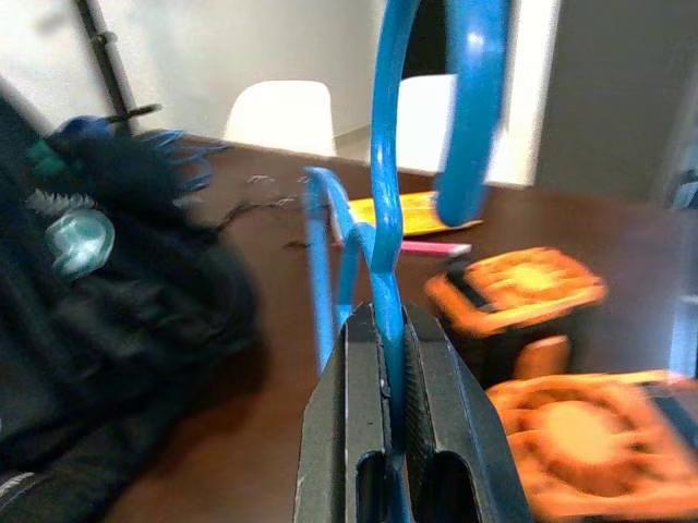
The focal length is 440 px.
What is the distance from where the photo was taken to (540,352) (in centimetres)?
22.1

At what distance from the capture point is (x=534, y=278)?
0.799ft

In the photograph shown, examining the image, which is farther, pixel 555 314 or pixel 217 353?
pixel 217 353

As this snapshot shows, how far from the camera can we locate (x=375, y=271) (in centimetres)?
9.7

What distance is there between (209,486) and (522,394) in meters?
0.17

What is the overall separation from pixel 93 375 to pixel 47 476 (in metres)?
0.05

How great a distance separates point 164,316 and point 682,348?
0.34 metres

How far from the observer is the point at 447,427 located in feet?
0.22

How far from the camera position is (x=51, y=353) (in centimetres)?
23.4

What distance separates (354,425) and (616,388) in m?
0.15

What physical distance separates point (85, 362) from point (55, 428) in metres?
0.04

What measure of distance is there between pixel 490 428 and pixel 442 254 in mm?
366

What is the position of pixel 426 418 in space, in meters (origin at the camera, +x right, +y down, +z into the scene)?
(0.012, 0.026, 0.069)

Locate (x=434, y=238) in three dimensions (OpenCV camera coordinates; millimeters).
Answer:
(90, -14, 461)

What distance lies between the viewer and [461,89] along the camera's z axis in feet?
0.21

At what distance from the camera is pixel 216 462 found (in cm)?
24.9

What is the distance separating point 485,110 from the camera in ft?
0.21

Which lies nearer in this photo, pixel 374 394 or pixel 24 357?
pixel 374 394

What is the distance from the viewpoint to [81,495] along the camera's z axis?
0.725 ft

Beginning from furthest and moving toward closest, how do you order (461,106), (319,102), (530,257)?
1. (319,102)
2. (530,257)
3. (461,106)

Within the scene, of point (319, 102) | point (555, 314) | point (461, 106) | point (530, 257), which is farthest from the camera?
point (319, 102)

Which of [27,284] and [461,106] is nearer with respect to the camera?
[461,106]

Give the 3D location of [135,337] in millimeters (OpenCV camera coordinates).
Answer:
(-121, 49, 249)
